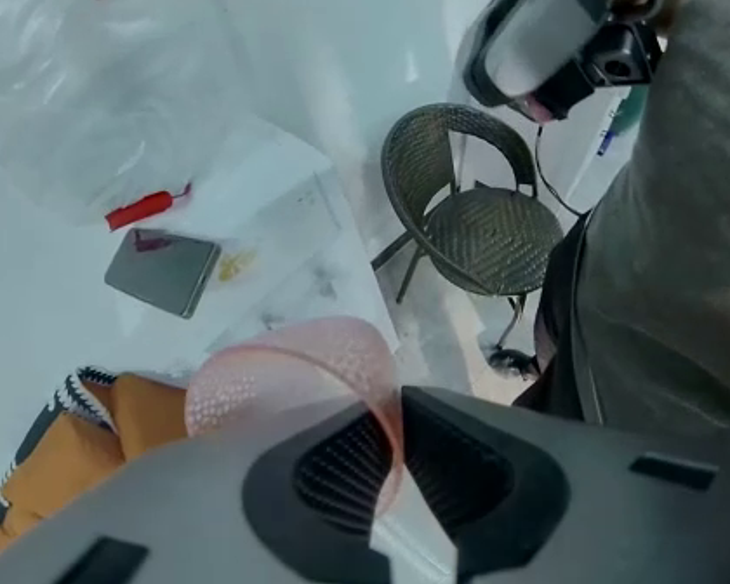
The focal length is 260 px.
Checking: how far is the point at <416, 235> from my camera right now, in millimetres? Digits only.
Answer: 513
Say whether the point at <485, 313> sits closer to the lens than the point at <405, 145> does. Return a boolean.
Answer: false
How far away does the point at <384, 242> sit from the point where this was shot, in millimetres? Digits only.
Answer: 1060
